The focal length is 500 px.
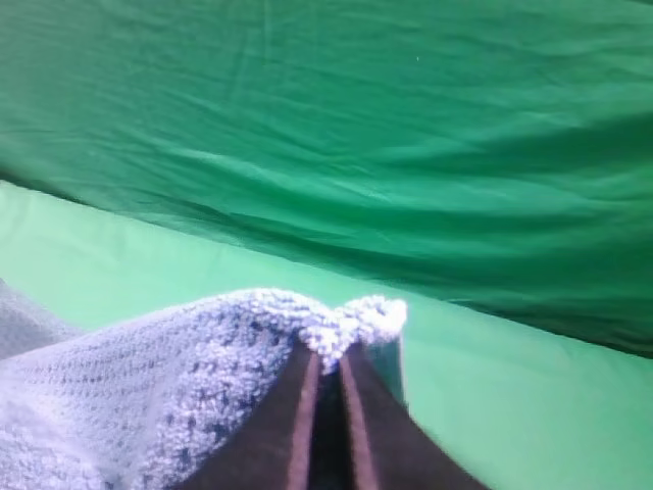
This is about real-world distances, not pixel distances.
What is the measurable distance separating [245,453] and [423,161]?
0.355 metres

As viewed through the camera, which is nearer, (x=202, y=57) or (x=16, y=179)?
(x=202, y=57)

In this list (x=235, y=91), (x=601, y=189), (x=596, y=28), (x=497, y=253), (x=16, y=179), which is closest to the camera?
(x=596, y=28)

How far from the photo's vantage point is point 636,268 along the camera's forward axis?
1.381 ft

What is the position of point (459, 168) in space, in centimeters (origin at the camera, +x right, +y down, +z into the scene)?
(10.6, -5.1, 39.9)

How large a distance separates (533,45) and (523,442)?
307 millimetres

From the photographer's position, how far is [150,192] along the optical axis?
0.567 meters

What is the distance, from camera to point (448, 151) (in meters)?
0.390

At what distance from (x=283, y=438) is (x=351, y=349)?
3.5 centimetres

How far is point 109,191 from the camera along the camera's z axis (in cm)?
57.6

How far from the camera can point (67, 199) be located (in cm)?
56.8

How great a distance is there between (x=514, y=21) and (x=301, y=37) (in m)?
0.140

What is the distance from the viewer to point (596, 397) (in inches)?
17.30

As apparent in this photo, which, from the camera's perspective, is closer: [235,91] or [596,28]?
[596,28]

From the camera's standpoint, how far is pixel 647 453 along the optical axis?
16.22 inches

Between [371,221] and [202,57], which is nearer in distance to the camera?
[202,57]

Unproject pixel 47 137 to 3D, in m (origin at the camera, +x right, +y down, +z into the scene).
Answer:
(-0.294, -0.101, 0.539)

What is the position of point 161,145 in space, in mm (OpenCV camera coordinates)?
(-160, -86, 496)

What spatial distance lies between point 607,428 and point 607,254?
5.71 inches

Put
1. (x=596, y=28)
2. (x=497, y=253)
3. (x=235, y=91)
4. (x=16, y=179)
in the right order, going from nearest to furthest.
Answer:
(x=596, y=28), (x=235, y=91), (x=497, y=253), (x=16, y=179)

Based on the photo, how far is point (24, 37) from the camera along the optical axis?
438 mm

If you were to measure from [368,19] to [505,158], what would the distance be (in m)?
0.143

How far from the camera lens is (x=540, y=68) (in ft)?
1.045
